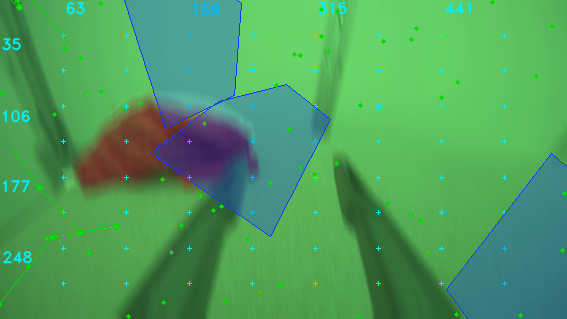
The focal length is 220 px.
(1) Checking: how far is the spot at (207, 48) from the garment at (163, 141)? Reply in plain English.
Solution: Around 52.0cm.
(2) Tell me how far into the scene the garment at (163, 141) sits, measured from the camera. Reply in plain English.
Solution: Maybe 26.9cm.
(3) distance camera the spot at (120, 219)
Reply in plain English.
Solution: It's 24.5cm away.
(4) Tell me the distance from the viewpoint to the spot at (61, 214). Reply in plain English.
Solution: That's 24.9cm.
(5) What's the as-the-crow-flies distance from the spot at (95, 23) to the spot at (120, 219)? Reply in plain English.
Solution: approx 73.4cm
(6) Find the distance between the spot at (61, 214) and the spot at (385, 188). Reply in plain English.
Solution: About 42.7cm, straight-line.
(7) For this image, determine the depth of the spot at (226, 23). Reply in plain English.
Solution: The depth is 64.0cm.
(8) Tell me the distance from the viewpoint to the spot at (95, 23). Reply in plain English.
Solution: 63.9cm, roughly.
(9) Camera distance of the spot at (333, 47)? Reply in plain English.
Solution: Maybe 66.9cm.
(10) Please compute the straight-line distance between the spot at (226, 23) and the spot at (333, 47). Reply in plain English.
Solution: They're about 33.1cm apart.
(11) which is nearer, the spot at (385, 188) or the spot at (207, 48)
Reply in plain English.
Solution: The spot at (385, 188) is nearer the lens.
